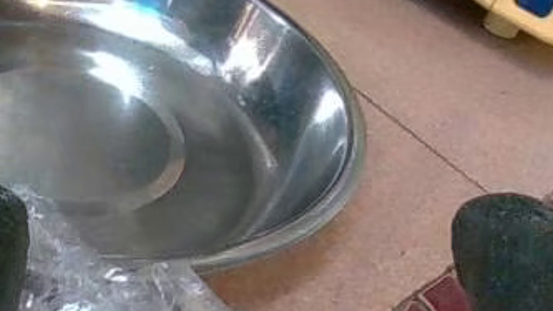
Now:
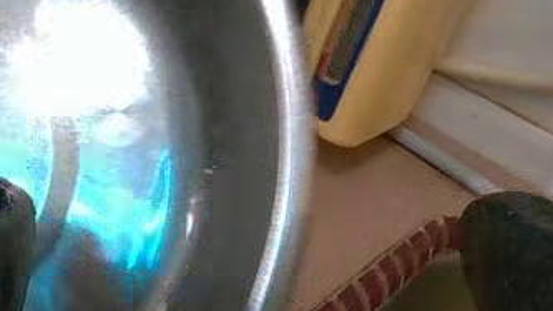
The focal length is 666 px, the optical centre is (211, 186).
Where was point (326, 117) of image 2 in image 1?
[544, 12]
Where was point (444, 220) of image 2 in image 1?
out of view
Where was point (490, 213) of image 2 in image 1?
on the gripper
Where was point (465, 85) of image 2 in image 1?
out of view
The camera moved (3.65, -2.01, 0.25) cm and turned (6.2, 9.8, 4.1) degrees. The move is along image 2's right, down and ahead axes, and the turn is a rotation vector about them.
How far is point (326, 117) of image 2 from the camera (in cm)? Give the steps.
Match in image 1: (544, 12)
Lens distortion: small
Without the rotation = (544, 12) rotated by (-6.2, -9.8, -4.1) degrees = (397, 78)
Shift in x = 397 - 326 = 71 px
Pixels from centre = 397 - 211 = 186 px
Depth = (focal length · move right - pixels from centre · move ahead) / shift = (666 · 3.65 - 186 · 0.25) / 71 = (2430.9 - 46.5) / 71 = 2384.4 / 71 = 33.6 cm
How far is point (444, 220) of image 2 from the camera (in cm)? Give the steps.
Match in image 1: out of view, so can't triangulate
Depth by eye ≈ 36.1 cm
